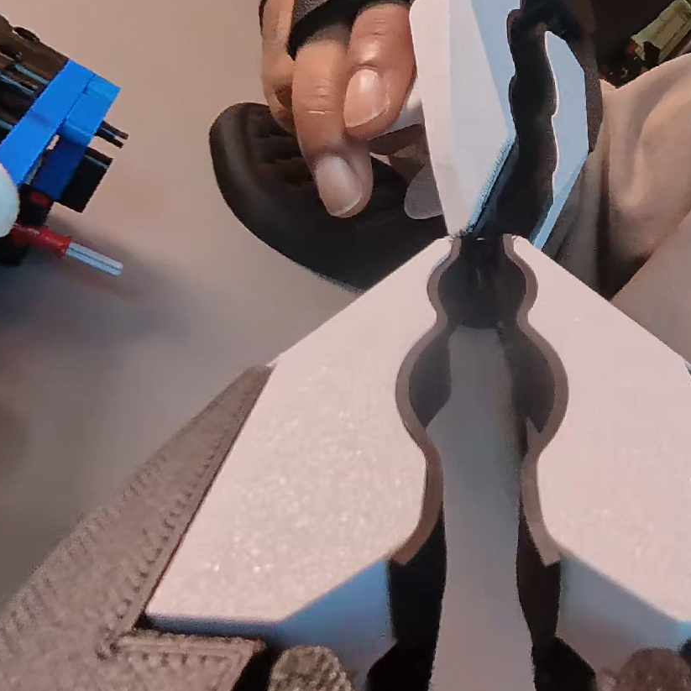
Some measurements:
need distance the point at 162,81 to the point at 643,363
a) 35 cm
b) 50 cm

a

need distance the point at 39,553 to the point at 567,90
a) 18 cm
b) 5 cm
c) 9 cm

a

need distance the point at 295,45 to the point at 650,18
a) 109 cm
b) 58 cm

a

